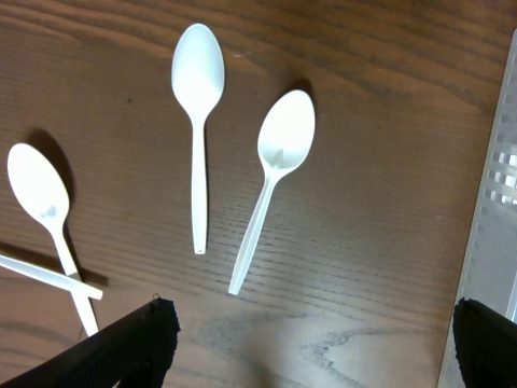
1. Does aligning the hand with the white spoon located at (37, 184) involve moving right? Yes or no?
No.
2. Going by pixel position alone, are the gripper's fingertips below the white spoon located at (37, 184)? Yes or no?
Yes.
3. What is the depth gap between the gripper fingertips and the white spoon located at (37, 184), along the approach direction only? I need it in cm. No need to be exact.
16 centimeters.
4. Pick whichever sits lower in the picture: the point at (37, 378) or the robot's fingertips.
The point at (37, 378).
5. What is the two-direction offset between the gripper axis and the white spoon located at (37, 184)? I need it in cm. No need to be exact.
Left: 20 centimeters, down: 3 centimeters.
